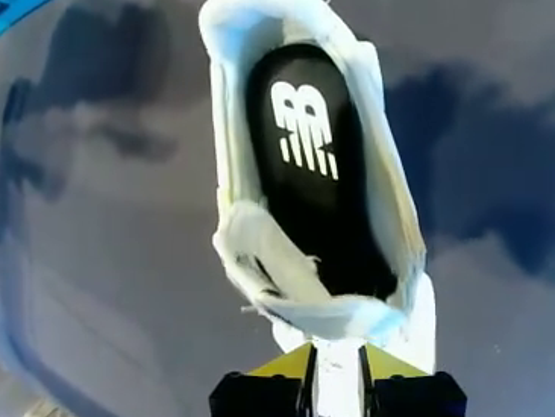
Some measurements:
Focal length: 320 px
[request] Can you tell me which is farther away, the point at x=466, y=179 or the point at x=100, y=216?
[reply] point at x=100, y=216
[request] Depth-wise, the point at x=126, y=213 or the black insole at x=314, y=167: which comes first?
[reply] black insole at x=314, y=167
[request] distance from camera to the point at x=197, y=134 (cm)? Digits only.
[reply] 23.2
